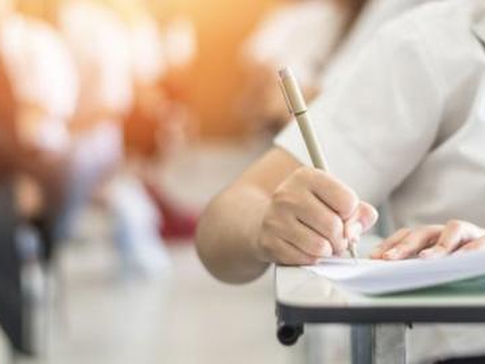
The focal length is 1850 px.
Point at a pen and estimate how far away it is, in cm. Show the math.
Position in the image: (305, 126)
Opposite edges: (283, 69), (356, 259)
Span in the image = sqrt((356 - 283)**2 + (259 - 69)**2) = 204 px
Physical span ~ 13.3 cm
Distance from the camera = focal length * physical span / span in the image = 1850 * 13.3 / 204 = 120.6 cm
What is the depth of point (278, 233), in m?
1.211
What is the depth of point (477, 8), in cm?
143.0
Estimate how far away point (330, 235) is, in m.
1.181
